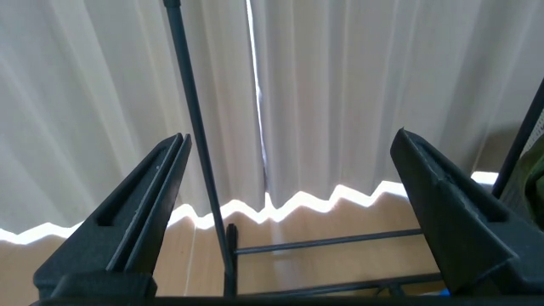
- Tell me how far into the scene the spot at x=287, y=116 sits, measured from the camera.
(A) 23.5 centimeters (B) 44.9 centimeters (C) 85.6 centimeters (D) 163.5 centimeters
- C
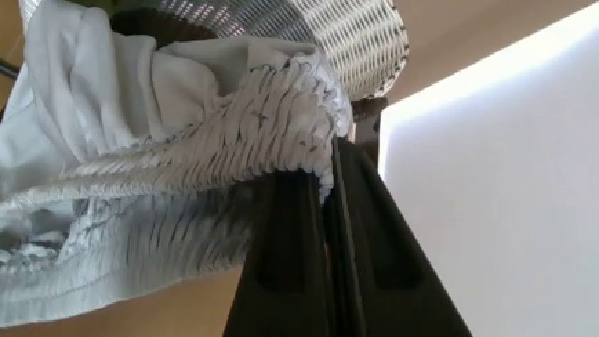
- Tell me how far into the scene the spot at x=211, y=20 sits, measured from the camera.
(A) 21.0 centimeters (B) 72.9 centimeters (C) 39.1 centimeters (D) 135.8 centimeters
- B
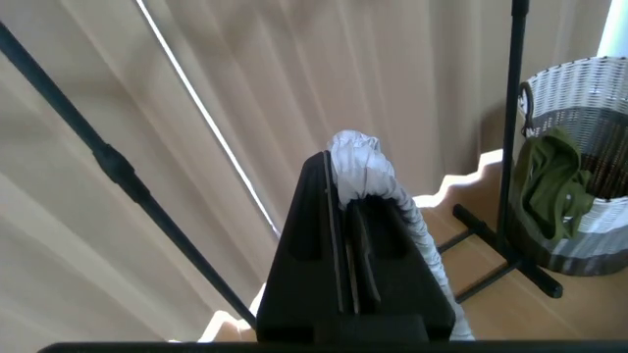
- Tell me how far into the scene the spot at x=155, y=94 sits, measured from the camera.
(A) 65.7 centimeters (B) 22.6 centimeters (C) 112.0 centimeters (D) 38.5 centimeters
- A
